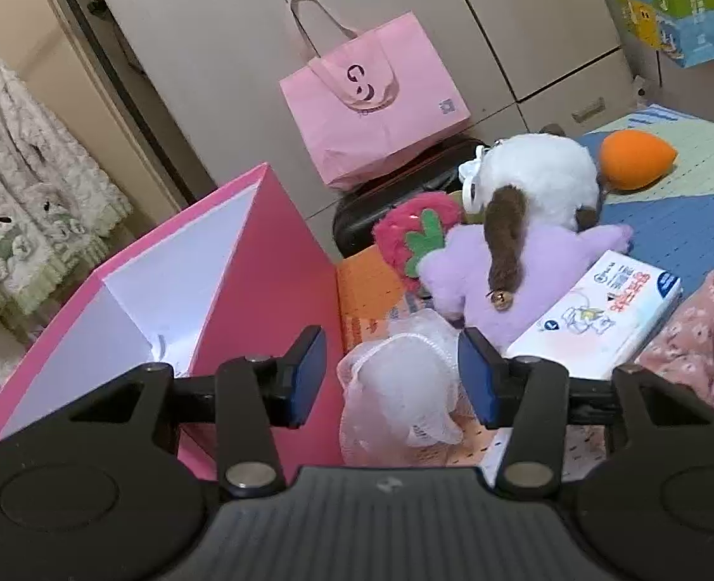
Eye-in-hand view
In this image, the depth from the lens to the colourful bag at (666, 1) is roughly 54.6 centimeters.
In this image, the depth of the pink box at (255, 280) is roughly 22.9 centimeters.
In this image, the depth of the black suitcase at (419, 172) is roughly 88.8 centimeters.
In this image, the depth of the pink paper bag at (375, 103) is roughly 86.3 centimeters.
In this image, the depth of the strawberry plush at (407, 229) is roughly 29.0 centimeters.
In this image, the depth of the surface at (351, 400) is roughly 19.4 centimeters.
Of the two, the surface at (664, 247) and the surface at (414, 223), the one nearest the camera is the surface at (664, 247).
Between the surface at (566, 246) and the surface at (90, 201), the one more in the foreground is the surface at (566, 246).
